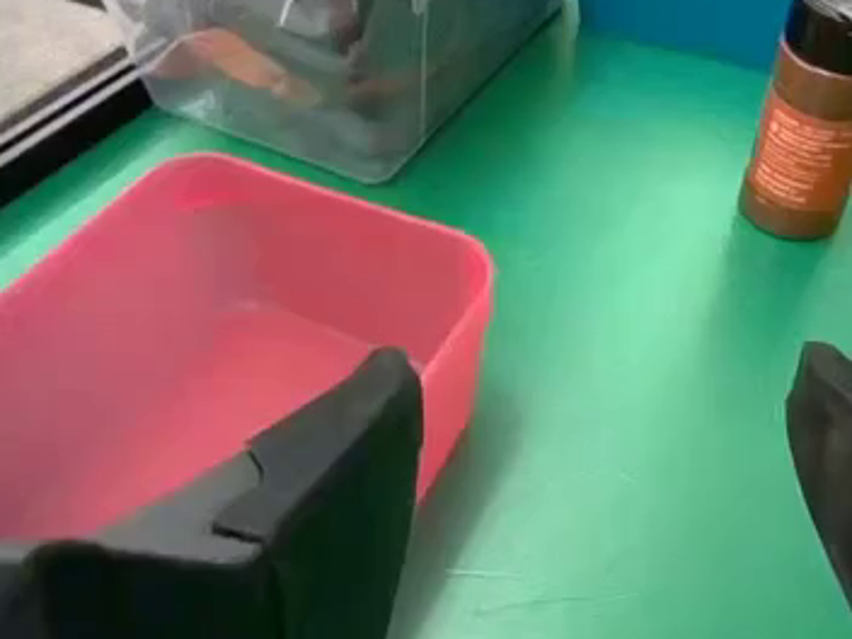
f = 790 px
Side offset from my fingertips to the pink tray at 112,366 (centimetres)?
Left 15.1 centimetres

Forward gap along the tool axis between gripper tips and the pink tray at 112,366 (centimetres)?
13.6 centimetres

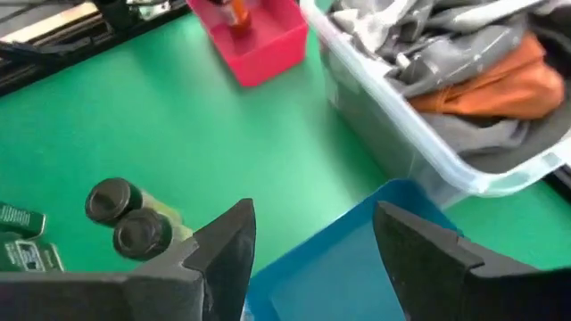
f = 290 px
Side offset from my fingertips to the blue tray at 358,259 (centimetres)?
Right 6.3 centimetres

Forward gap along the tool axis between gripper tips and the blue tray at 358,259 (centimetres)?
15.5 centimetres

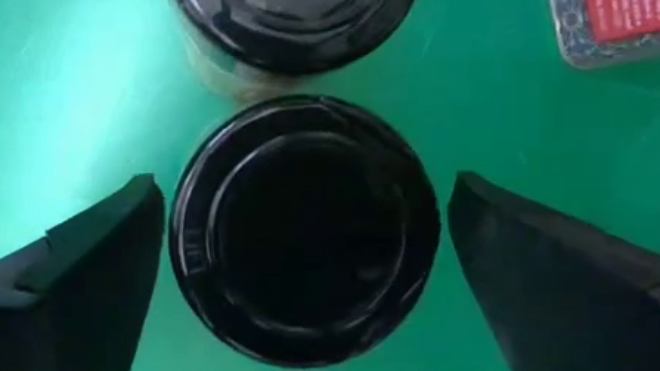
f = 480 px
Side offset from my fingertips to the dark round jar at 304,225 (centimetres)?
Left 0.3 centimetres

